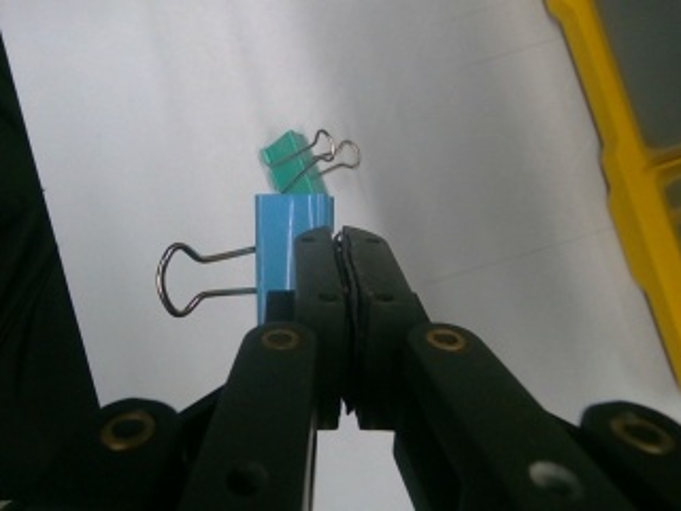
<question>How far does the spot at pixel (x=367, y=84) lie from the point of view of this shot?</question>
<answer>about 288 millimeters</answer>
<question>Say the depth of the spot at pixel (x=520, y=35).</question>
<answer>about 294 millimeters</answer>
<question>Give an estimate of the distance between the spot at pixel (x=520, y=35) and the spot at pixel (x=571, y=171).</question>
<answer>about 90 millimeters</answer>
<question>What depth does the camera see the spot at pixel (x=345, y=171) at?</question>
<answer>about 286 millimeters</answer>
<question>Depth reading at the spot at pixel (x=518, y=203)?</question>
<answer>about 292 millimeters</answer>
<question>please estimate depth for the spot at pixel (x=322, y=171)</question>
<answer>about 283 millimeters</answer>
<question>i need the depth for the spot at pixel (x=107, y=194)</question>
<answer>about 276 millimeters</answer>
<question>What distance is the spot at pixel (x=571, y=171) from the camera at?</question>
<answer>about 294 millimeters</answer>
